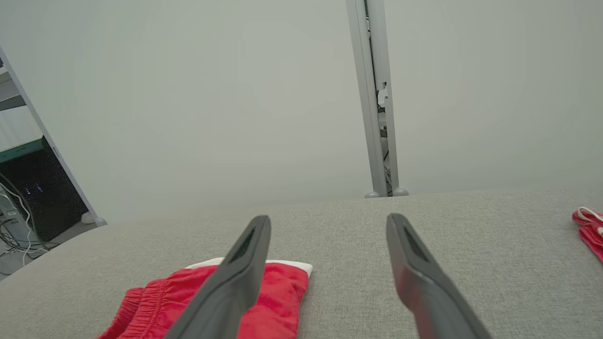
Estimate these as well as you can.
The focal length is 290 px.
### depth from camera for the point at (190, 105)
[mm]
787

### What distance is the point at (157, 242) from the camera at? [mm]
453

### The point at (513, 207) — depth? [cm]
32.9

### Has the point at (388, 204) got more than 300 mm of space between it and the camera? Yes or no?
Yes

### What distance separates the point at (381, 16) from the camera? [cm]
60.2

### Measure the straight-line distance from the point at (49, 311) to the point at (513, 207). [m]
0.578

